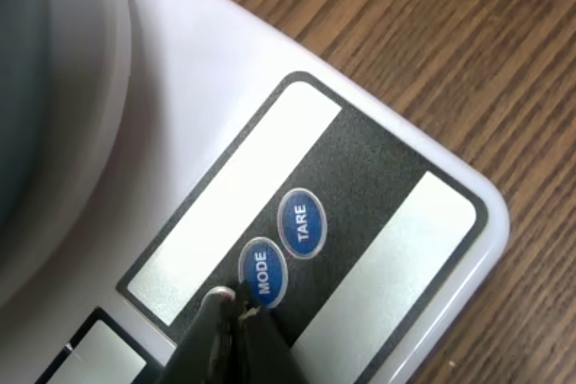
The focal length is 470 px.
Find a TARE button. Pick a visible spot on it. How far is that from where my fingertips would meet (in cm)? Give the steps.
Where the fingertips would meet: at (235, 319), depth ≈ 9.5 cm
TARE button: at (301, 214), depth ≈ 10.8 cm
Ahead = object depth − fingertip depth = 10.8 − 9.5 = 1.3 cm
Right of the fingertips ≈ 1.5 cm
Down from the fingertips ≈ -2.0 cm
Total distance = √(ahead² + right² + down²) = √(1.3² + 1.5² + (-2.0)²) = 2.8 cm
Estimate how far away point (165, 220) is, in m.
0.11
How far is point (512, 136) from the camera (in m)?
0.12
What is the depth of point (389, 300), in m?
0.10
